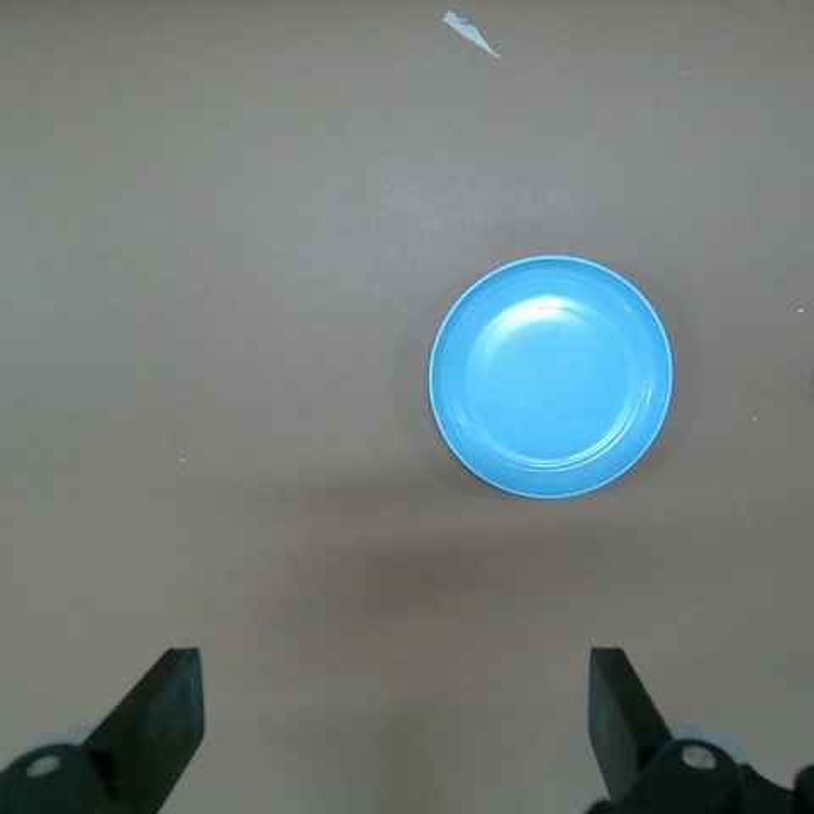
1. How far must I translate sideways so my jaws align with the blue plate seen at (553,355)?
10.5 cm to the right, more or less.
2. How far do you have to raise or lower the gripper, in its own frame, to point straight at the blue plate seen at (553,355)?
Nudge it 7.7 cm up.
3. what is distance of the blue plate seen at (553,355) to the camera
The blue plate seen at (553,355) sits about 54.7 cm away.
